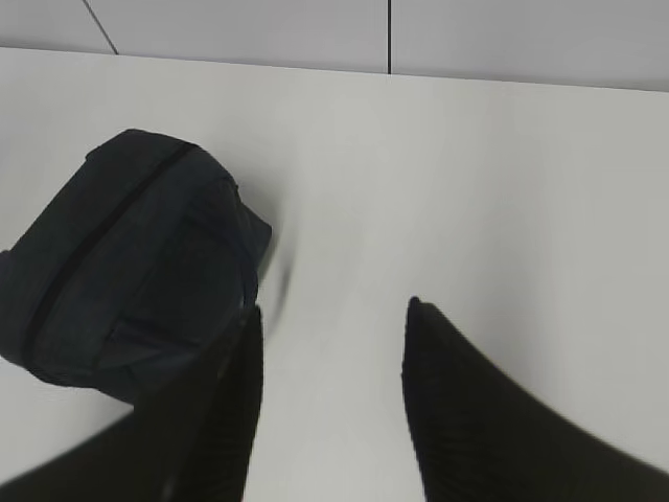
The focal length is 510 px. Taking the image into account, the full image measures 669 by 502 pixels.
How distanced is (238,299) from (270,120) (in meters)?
0.30

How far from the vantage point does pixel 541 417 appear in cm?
7.5

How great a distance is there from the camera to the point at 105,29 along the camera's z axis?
2.444 feet

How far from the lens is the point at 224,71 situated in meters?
0.74

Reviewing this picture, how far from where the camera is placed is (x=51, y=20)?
29.52 inches

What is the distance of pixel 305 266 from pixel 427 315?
1.572ft

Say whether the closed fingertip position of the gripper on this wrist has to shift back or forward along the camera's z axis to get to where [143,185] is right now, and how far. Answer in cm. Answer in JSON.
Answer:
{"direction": "forward", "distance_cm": 29.5}

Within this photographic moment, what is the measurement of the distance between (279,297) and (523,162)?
334 mm

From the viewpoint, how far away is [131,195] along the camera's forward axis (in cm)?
41.0

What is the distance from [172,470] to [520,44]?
2.209ft

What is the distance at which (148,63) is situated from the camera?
0.77 m

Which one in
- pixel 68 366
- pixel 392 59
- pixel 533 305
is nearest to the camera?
pixel 68 366

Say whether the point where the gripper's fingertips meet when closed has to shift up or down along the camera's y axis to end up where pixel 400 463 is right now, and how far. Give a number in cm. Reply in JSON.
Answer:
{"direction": "down", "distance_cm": 19.1}

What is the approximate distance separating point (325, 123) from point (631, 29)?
1.222ft

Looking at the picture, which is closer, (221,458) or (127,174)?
(221,458)

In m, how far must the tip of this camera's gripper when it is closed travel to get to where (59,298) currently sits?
0.33

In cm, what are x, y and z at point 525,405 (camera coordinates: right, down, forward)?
(2.9, 2.6, 7.9)

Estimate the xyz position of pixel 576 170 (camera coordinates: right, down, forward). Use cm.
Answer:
(28.4, -7.2, 61.2)

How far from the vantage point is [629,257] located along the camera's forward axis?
1.818ft

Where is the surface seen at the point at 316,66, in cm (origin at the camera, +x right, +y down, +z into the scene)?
(-2.9, -23.4, 72.7)

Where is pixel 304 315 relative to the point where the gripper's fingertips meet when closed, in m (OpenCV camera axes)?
(-0.034, 0.066, 0.439)

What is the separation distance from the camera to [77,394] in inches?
21.33

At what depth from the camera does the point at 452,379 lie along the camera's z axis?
86 millimetres

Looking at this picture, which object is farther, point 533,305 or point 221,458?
point 533,305

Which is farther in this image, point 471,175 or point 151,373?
point 471,175

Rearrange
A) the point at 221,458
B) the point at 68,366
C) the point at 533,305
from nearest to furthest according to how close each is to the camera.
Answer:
the point at 221,458
the point at 68,366
the point at 533,305

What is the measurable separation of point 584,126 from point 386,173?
253mm
